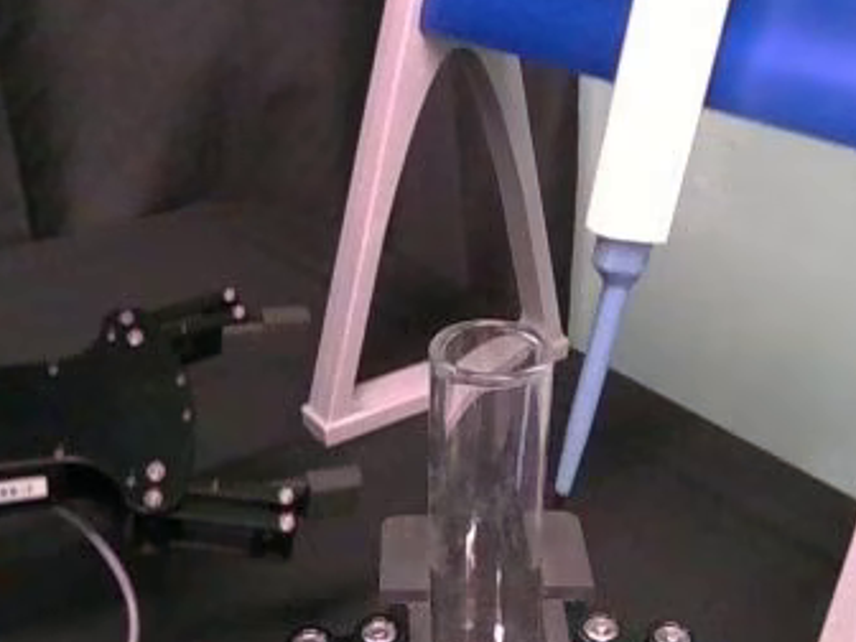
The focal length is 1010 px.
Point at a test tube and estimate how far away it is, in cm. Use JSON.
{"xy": [482, 594], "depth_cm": 14.2}
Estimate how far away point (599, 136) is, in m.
0.937
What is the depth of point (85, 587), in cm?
41.1
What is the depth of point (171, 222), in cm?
77.1
